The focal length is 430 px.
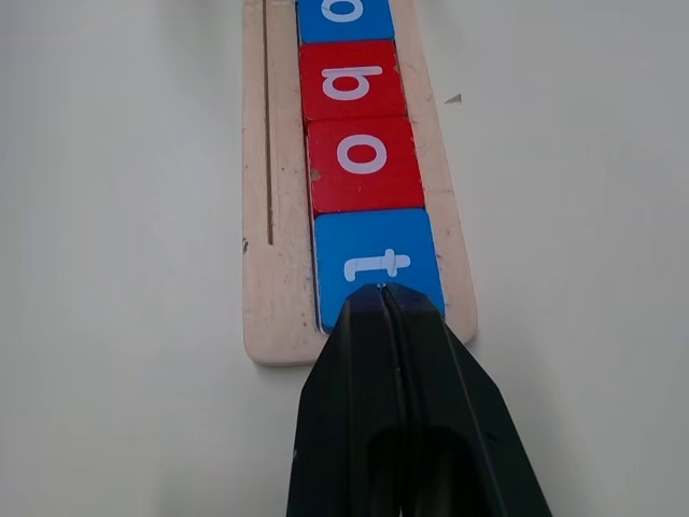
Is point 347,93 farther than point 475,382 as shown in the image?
Yes

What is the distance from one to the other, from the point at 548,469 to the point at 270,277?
0.296ft

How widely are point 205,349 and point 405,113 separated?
0.307ft

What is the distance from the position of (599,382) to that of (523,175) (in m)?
0.067

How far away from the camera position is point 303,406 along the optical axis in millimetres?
67

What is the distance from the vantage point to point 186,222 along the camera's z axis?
13.0 cm

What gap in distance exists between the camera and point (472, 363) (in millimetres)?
70

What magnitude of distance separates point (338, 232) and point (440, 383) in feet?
0.207

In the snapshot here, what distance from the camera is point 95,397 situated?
0.113 m

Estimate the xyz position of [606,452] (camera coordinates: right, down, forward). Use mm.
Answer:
(72, 52, 113)

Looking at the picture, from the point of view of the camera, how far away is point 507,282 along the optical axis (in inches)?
5.00

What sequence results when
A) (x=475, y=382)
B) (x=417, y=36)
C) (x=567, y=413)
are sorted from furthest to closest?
(x=417, y=36), (x=567, y=413), (x=475, y=382)

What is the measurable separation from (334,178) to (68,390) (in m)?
0.094

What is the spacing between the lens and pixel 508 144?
0.473 ft

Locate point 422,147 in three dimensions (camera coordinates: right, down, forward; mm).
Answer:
(27, -36, 137)

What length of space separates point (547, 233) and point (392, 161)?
0.054 metres

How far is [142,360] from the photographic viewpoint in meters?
0.116

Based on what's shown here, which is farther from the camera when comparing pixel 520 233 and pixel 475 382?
pixel 520 233

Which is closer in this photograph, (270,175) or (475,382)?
(475,382)

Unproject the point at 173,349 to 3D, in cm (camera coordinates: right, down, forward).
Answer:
(-4.6, 2.5, 11.7)

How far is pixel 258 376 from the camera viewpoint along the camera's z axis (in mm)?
115

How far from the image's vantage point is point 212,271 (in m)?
0.125

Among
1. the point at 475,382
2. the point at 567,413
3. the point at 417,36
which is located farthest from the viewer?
the point at 417,36
